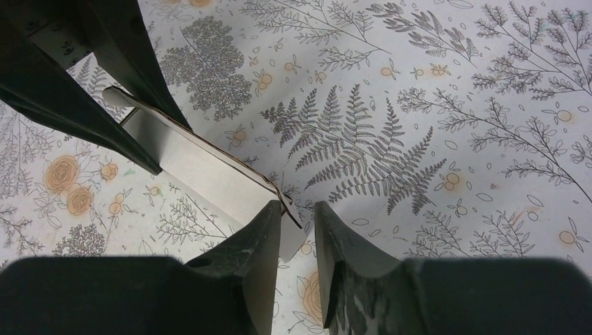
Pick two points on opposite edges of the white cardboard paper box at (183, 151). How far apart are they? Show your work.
Actual span ≈ 16.0 cm
Edge pixels: (103, 92), (303, 241)
Span in the image = √((303 − 103)² + (241 − 92)²) = 249 px
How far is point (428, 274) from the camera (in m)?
0.03
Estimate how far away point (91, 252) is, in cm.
27.0
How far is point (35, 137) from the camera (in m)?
0.33
